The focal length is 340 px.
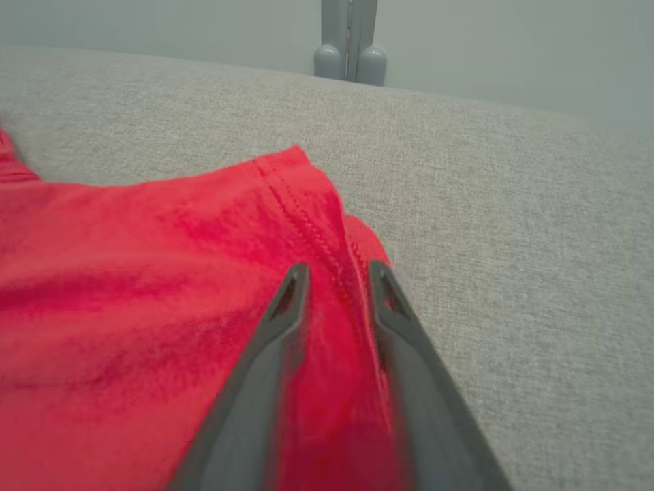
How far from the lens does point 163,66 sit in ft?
0.746

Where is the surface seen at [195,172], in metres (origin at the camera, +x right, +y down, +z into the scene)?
(-0.061, -0.034, 0.155)

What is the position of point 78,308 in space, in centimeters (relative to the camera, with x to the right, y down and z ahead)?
(-7.4, 1.9, 9.8)

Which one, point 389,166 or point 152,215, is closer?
point 152,215

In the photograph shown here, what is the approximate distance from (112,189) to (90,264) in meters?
0.036

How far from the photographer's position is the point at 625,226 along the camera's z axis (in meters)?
0.150

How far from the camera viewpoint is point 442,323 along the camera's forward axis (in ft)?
0.392

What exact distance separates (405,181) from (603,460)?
12.3 cm

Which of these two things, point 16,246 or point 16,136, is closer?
point 16,246

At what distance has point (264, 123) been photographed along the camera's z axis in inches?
7.20

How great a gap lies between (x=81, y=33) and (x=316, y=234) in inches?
25.37

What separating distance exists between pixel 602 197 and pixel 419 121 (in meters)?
0.099

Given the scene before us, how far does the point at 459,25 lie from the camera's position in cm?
42.7

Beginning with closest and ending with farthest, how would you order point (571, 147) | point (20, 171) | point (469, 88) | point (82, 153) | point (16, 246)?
point (16, 246) < point (20, 171) < point (82, 153) < point (571, 147) < point (469, 88)

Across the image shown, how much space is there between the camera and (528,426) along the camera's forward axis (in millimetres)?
102

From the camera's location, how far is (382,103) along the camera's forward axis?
201 millimetres

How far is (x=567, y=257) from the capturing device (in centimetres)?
13.8

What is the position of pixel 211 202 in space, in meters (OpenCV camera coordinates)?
(-0.040, -0.015, 0.116)

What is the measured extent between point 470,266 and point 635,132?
0.166 metres

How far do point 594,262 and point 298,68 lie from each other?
48.8cm

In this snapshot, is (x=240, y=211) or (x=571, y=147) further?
(x=571, y=147)

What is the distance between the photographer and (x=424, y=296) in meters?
0.125

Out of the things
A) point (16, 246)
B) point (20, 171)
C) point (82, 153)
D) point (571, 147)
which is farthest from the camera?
point (571, 147)
